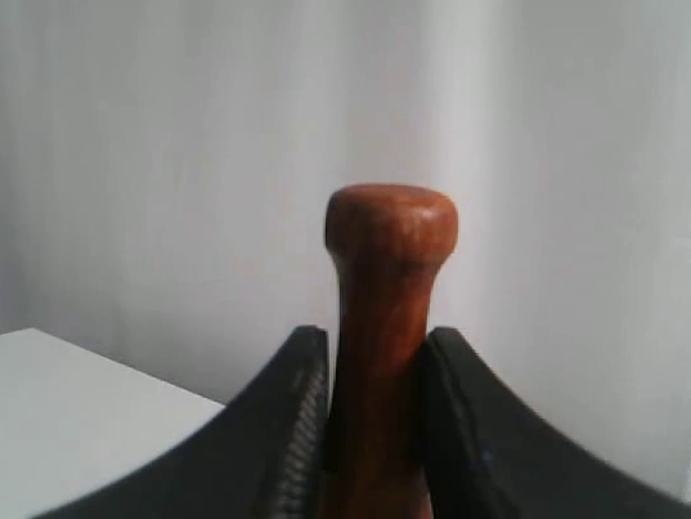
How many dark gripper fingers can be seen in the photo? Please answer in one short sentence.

There are two dark gripper fingers.

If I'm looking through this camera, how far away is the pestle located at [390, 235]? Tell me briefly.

The distance between the lens and the pestle located at [390, 235] is 10.4cm.

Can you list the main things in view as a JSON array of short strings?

["reddish-brown wooden object with a rounded knob", "black gripper fingers", "white flat surface", "pale grey backdrop"]

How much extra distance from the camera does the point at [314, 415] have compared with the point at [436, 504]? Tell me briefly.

From the viewpoint, the point at [314, 415] is farther than the point at [436, 504] by approximately 2.3cm.

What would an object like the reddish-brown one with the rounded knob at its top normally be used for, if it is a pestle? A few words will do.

Crushing and grinding food or spices

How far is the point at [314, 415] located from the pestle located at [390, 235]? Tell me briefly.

The distance separating the point at [314, 415] and the pestle located at [390, 235] is roughly 3.3cm.

